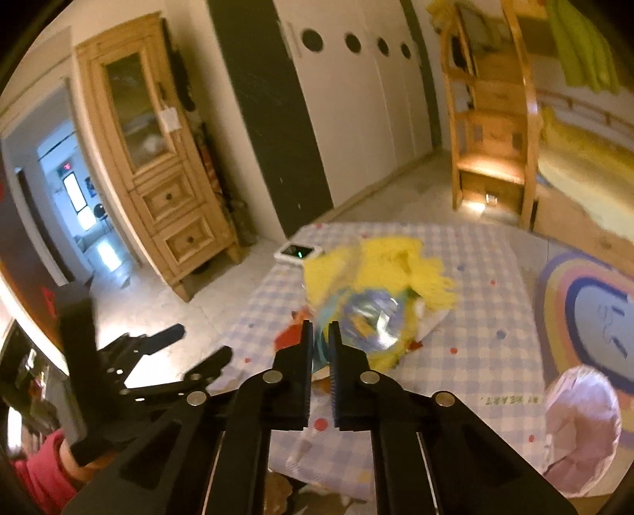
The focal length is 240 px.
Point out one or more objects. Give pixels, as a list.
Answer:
- pink bag [581, 428]
- plastic wrapper [369, 321]

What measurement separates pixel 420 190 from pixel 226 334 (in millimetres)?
1606

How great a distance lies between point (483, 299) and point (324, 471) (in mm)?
293

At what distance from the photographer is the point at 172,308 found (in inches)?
46.79

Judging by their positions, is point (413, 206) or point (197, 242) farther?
point (413, 206)

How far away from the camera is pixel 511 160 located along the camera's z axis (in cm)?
101.8

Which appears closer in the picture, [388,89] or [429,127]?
[388,89]

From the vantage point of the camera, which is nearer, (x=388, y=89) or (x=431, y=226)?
(x=431, y=226)

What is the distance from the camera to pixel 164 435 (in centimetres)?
4.9

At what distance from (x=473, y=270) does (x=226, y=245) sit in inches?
46.62

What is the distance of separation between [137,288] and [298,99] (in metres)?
1.718

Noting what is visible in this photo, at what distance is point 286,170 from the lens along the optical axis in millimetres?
1151

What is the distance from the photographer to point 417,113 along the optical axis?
5.703ft

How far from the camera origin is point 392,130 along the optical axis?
159.0cm

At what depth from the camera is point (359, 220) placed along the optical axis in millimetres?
1405

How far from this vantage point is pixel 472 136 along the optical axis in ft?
3.778

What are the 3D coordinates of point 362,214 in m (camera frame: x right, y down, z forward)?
(0.265, -0.345, 1.464)

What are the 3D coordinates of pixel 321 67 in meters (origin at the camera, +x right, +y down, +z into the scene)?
(0.012, -1.126, 1.014)
